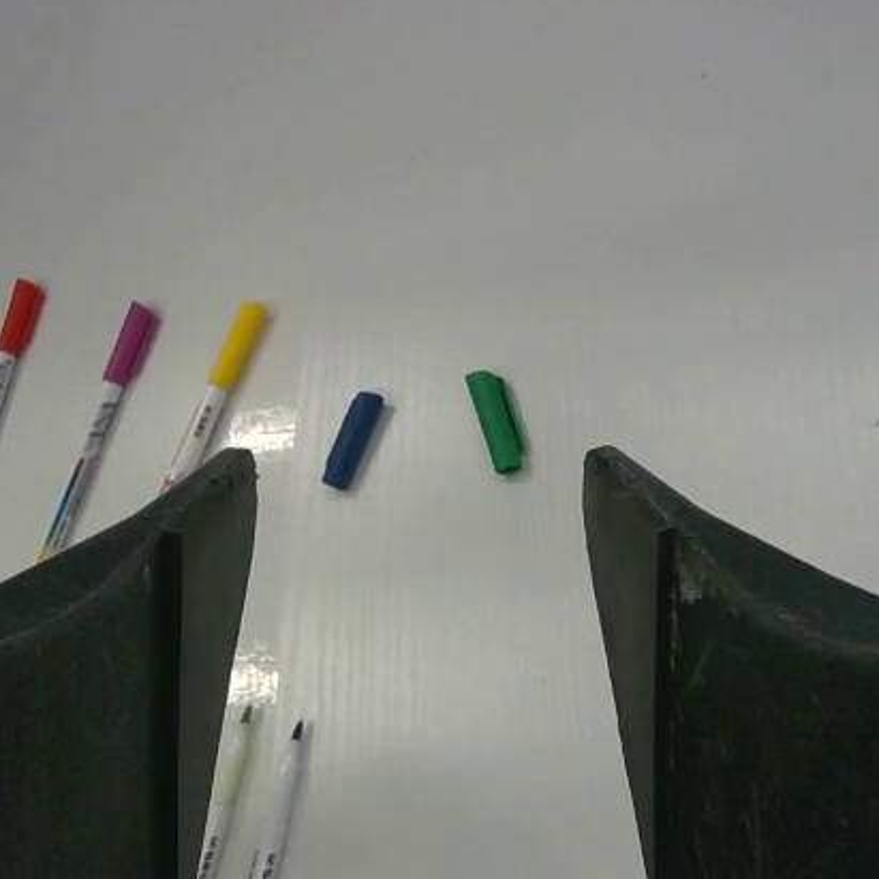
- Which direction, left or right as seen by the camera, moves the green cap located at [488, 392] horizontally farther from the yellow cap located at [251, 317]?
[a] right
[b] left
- a
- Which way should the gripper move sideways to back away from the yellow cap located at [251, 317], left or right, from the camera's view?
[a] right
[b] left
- a
